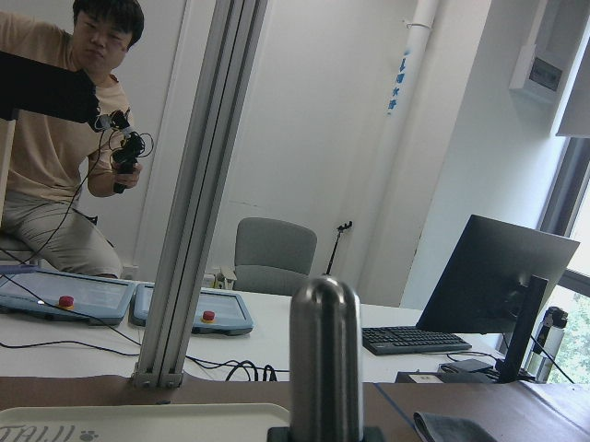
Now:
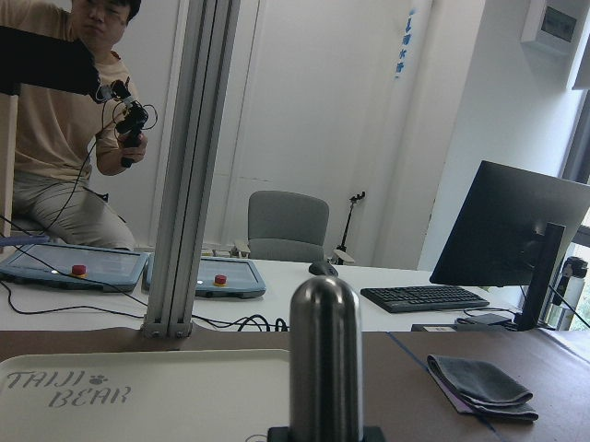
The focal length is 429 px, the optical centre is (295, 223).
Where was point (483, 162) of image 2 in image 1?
[472, 216]
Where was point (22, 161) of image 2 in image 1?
[12, 179]
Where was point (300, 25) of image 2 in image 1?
[297, 57]
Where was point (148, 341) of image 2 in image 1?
[139, 391]
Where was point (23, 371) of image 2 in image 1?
[13, 425]
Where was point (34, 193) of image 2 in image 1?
[22, 213]
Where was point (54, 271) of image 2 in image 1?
[41, 301]
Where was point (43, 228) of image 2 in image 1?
[29, 249]
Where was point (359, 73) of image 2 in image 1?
[353, 106]
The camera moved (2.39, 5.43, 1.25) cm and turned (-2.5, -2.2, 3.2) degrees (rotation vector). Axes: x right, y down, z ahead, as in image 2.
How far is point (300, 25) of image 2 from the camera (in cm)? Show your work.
Same point in image 1: (297, 57)
Lens distortion: small
Corrected for the turn = (297, 57) rotated by (2.5, 2.2, -3.2) degrees = (304, 35)
Parallax in y = 35 - 25 = 10 px
Pixels from centre = 35 - 223 = -188 px
Depth = (focal length · move down - pixels from centre · move ahead) / parallax = (429 · 5.43 - (-188) · 1.25) / 10 = (2329.47 - (-235)) / 10 = 2564.47 / 10 = 256.4 cm
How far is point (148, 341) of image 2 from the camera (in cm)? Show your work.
Same point in image 1: (139, 391)
Lens distortion: small
Corrected for the turn = (139, 391) rotated by (2.5, 2.2, -3.2) degrees = (169, 376)
Parallax in y = 376 - 341 = 35 px
Pixels from centre = 376 - 223 = 153 px
Depth = (focal length · move down - pixels from centre · move ahead) / parallax = (429 · 5.43 - 153 · 1.25) / 35 = (2329.47 - 191.25) / 35 = 2138.22 / 35 = 61.1 cm
